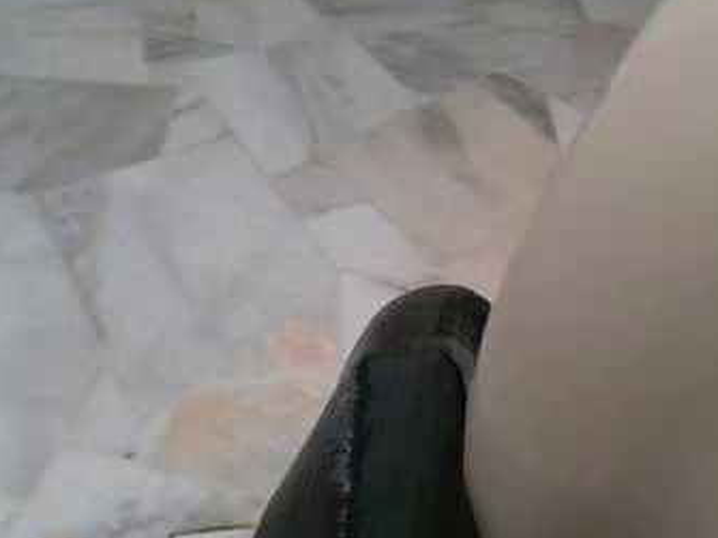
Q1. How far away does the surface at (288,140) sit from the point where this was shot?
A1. approximately 134.3 cm

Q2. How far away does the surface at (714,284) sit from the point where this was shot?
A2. approximately 6.6 cm

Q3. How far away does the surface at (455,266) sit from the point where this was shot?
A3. approximately 113.5 cm

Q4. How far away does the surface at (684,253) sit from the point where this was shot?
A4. approximately 6.6 cm

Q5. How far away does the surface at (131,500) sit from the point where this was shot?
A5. approximately 90.2 cm

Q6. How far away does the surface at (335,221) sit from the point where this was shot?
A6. approximately 120.7 cm

